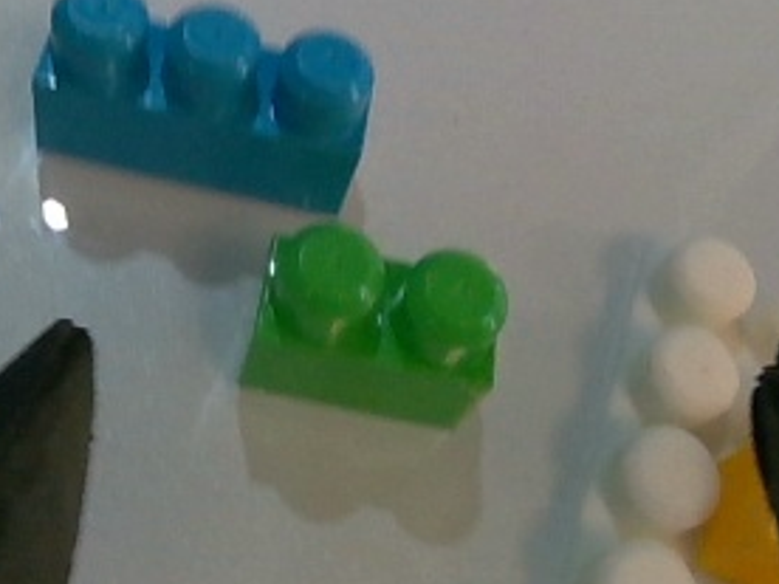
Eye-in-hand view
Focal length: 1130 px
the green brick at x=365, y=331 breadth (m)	0.059
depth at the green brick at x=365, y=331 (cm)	28.2
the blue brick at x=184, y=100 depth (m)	0.309
